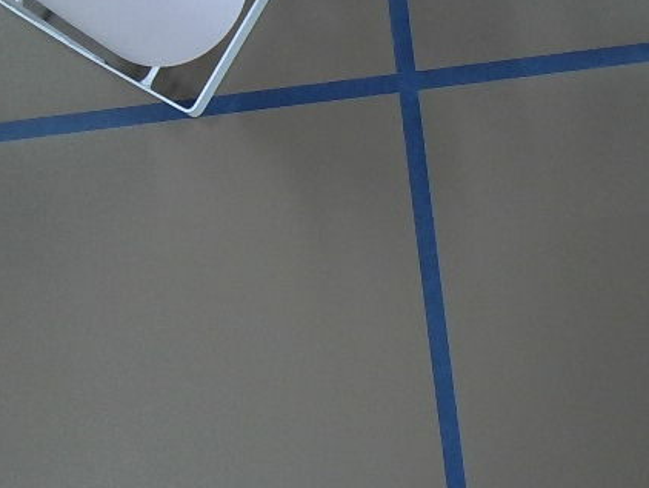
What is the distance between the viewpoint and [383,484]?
0.38 metres

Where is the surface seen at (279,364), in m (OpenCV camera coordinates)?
(-0.024, 0.064, 0.381)

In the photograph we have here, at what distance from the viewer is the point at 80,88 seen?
0.39 metres

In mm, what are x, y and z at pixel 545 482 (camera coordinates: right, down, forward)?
(116, 126, 371)

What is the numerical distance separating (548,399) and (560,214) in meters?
0.10

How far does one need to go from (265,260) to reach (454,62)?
0.14m

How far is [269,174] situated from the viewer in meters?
0.38

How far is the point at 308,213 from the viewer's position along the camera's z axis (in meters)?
0.38

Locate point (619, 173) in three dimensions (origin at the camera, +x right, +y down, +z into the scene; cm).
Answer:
(15.5, -3.7, 36.8)

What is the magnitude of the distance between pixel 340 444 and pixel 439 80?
19.9cm

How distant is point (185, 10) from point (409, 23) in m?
0.15

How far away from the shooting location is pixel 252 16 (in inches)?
14.96

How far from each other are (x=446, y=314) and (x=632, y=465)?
0.13 metres

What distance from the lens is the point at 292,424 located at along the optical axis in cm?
38.0

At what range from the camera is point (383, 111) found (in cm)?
37.7

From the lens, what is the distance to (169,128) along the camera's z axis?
0.39m

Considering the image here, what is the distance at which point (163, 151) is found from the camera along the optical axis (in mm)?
386

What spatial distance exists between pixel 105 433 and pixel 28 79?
0.19 meters
